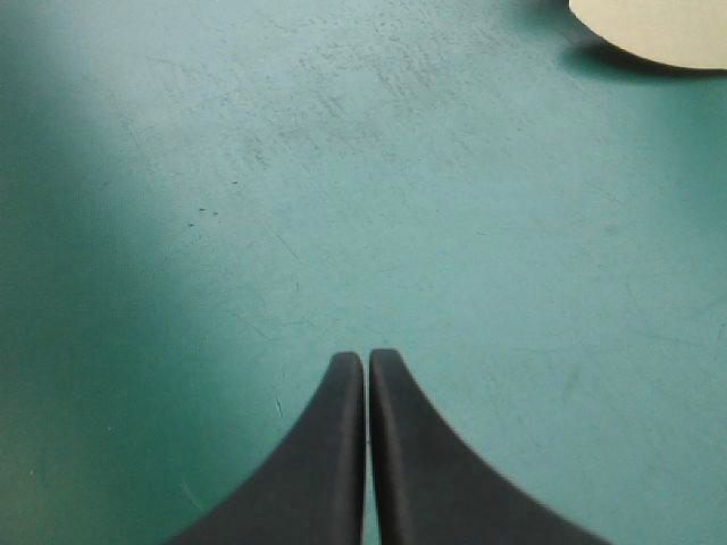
[request] Please tell me the depth of point (224, 162) as seen from the camera. Answer in cm.
[reply] Depth: 39.8 centimetres.
[request] quick q: point (453, 209) farther from cam than point (649, 346)?
[reply] Yes
[request] For the log: distance between point (416, 97) and point (453, 209) (cm)?
[reply] That's roughly 11.6 centimetres.
[request] Give me the depth of point (631, 277). Answer in cm.
[reply] It's roughly 31.2 centimetres from the lens.
